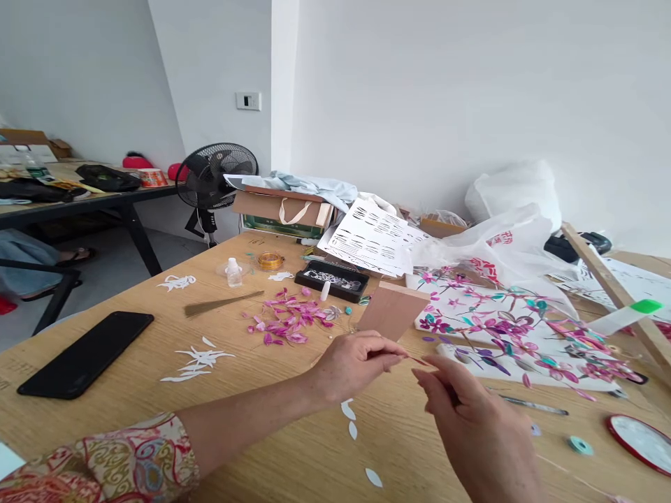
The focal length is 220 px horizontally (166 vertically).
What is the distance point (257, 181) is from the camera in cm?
58.4

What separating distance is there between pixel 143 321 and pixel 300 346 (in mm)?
289

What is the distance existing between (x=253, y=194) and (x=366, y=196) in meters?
0.377

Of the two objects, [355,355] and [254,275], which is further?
[254,275]

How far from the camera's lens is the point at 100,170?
3.009 ft

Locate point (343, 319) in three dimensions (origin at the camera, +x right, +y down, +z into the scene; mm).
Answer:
(13, 180, 446)

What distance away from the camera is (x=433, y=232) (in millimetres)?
790

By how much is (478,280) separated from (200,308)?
71.4 cm

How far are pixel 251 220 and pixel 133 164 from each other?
1212mm

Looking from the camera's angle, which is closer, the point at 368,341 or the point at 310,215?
the point at 368,341

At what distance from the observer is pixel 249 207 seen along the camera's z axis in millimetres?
656

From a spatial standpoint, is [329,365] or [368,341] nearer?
[329,365]

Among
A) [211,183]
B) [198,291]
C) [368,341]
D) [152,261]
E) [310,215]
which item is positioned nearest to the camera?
[368,341]

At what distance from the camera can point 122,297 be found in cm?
40.0

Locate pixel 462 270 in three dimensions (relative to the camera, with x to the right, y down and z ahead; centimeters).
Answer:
(37.2, 7.4, 71.0)

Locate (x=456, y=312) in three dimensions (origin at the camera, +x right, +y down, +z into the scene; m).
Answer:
(0.252, 0.171, 0.505)

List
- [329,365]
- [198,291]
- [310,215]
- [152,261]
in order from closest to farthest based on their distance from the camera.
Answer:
[329,365], [198,291], [310,215], [152,261]

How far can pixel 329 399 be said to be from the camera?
205 mm

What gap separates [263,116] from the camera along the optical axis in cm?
86.4

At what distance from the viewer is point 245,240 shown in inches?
27.11

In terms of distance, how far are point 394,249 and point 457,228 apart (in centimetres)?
27.4

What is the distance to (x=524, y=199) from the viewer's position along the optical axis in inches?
34.88

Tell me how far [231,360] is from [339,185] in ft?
2.030
